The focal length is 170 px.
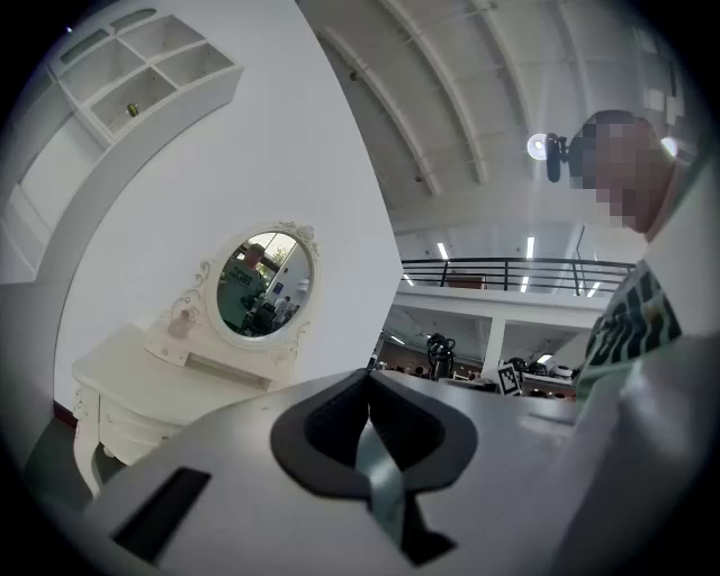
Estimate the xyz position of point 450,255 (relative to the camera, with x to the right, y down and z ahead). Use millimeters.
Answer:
(3034, -1063, 5427)

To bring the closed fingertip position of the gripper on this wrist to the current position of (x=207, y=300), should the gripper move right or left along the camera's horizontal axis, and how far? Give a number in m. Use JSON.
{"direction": "left", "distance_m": 0.667}

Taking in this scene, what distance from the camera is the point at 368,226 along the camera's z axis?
1283 millimetres

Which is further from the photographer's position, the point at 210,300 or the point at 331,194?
the point at 331,194

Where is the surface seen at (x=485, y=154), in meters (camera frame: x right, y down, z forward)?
(3.082, -3.319, 3.055)

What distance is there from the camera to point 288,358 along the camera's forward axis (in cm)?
86.6

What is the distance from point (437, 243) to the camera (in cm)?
531.1

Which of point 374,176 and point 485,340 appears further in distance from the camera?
point 485,340

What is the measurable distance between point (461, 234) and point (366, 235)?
15.295 feet

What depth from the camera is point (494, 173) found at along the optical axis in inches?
128.30

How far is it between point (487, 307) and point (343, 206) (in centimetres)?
275.2

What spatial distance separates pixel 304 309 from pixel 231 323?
384mm

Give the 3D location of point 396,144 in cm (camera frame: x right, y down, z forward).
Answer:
(92.3, -385.8, 376.8)

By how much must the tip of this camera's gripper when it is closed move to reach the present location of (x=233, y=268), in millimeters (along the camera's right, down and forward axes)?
(-610, -140, 571)

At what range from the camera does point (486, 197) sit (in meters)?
3.701

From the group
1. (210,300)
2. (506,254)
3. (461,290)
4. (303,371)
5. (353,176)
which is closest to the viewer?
(210,300)

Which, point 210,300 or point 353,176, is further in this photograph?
point 353,176

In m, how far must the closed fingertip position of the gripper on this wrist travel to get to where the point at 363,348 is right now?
1.309

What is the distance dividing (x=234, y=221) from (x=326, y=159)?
0.727m

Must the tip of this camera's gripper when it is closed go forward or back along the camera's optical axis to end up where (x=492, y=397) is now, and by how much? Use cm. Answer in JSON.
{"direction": "back", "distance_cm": 5.0}

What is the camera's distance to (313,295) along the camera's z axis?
0.958 meters

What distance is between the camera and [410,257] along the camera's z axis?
6.280 metres

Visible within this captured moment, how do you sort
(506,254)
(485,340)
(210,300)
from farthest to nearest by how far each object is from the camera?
1. (506,254)
2. (485,340)
3. (210,300)

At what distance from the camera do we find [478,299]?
8.562 feet

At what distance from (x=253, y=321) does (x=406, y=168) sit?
527.5cm

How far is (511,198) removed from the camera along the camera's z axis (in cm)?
332.6

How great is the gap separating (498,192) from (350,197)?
4.748 metres
